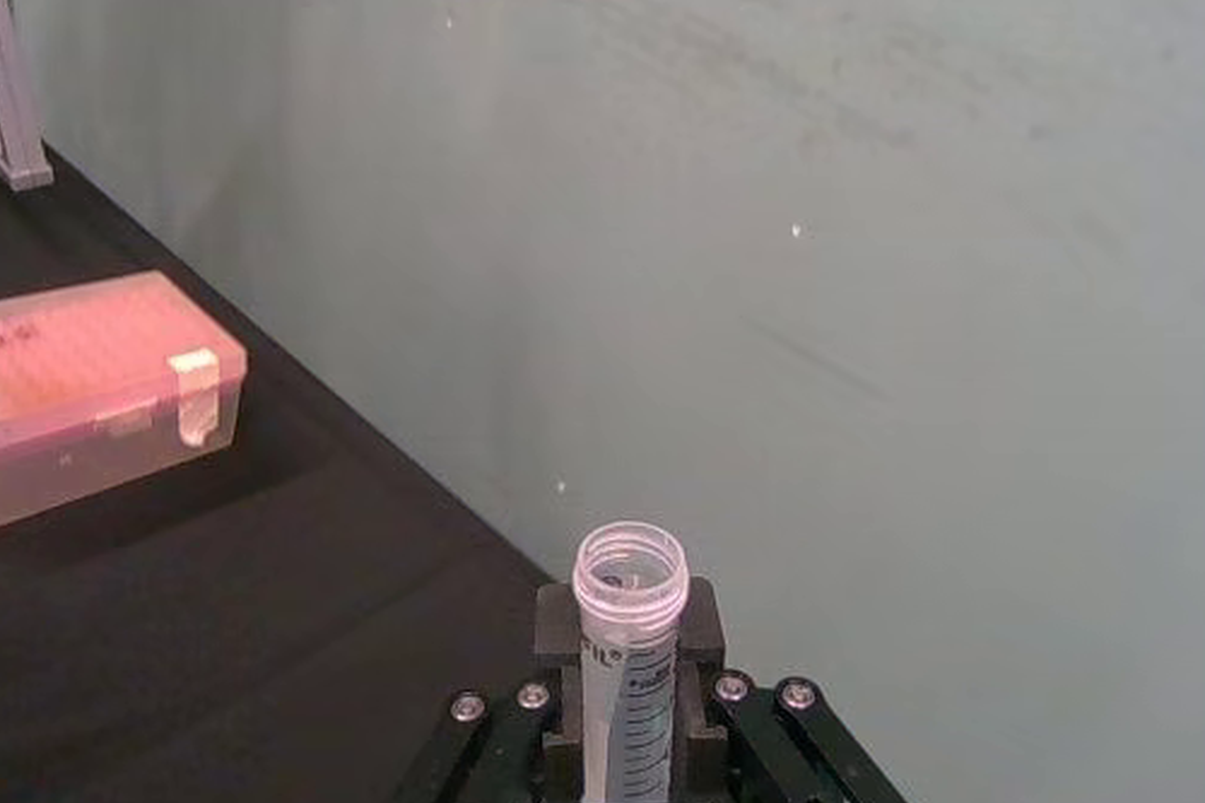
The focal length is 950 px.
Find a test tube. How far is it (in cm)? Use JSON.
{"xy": [630, 565], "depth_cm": 15.0}
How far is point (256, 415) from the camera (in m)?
0.48
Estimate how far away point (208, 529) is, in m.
0.41
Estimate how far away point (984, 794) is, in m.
0.72
